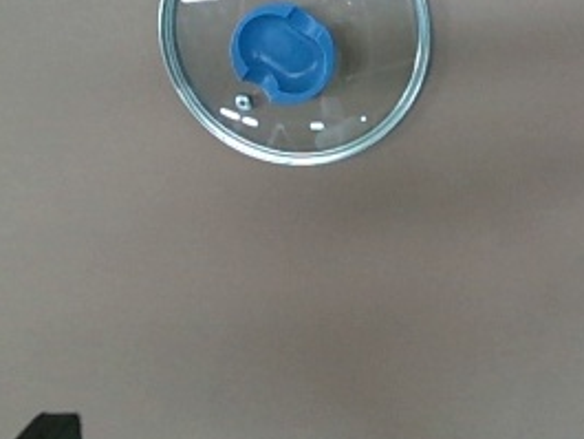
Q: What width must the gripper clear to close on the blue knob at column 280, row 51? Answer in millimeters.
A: ~62 mm
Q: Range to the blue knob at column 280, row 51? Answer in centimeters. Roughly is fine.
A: ~50 cm
